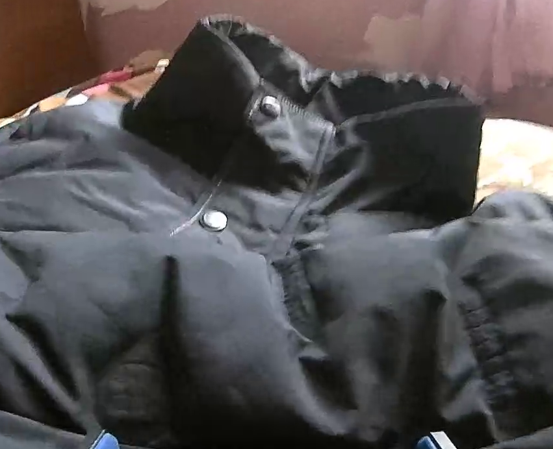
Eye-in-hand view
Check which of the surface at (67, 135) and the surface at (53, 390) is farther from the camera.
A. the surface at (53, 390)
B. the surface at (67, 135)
B.
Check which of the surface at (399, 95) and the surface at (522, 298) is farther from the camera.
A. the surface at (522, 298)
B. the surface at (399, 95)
B.
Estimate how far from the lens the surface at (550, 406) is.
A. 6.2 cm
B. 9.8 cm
B.
